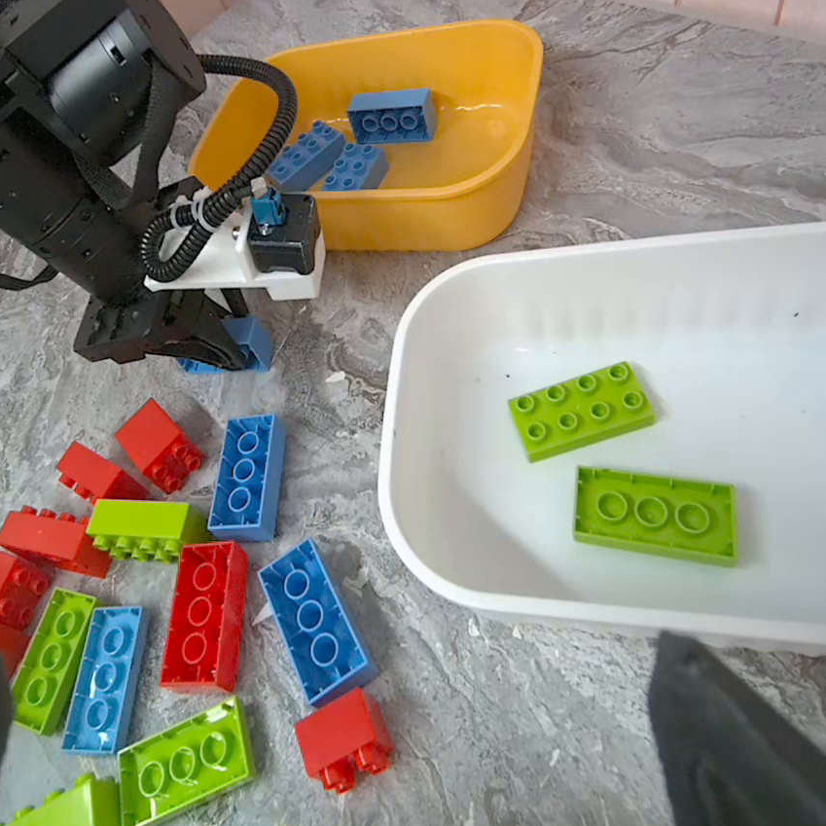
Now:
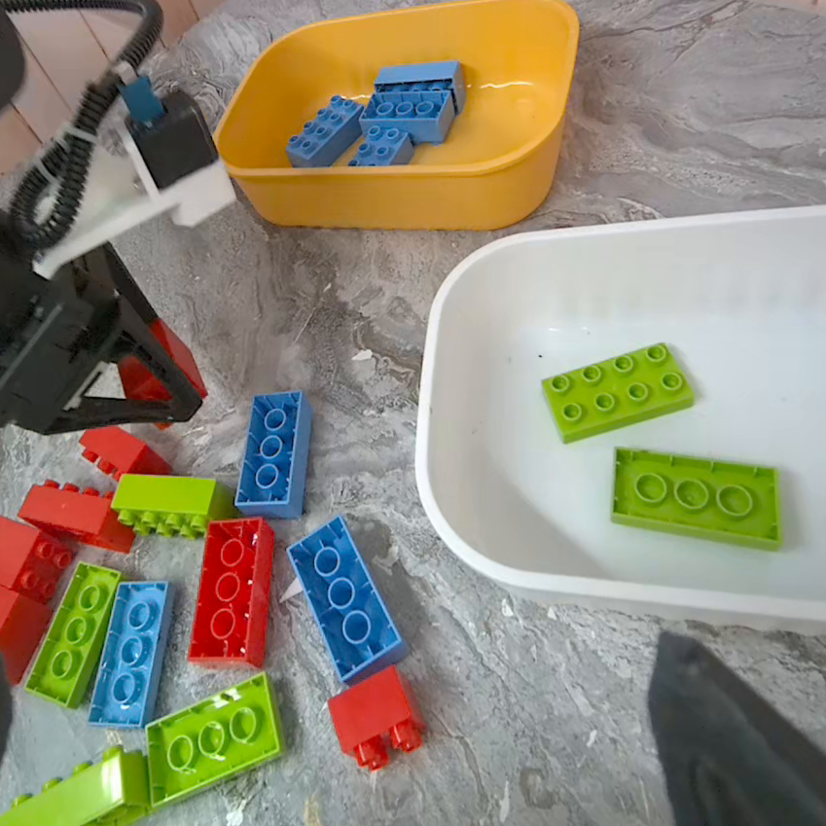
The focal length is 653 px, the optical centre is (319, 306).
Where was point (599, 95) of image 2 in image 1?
[567, 117]
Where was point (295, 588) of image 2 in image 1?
[266, 611]
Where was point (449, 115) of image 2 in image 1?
[420, 140]
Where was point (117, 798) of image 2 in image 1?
[88, 825]
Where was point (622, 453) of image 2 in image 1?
[584, 472]
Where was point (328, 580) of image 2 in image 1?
[297, 602]
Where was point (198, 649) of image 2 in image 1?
[171, 674]
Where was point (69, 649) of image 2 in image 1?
[44, 676]
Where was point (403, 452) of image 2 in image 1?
[373, 474]
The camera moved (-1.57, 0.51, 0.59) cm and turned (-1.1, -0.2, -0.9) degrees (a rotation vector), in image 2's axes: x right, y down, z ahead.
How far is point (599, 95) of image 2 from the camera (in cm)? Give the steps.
Same point in image 1: (567, 117)
Lens distortion: small, but non-square pixels can throw off triangulation
Depth ≈ 46.2 cm
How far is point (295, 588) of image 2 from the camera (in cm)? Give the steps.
Same point in image 1: (266, 611)
Lens distortion: small, but non-square pixels can throw off triangulation
Depth ≈ 33.6 cm
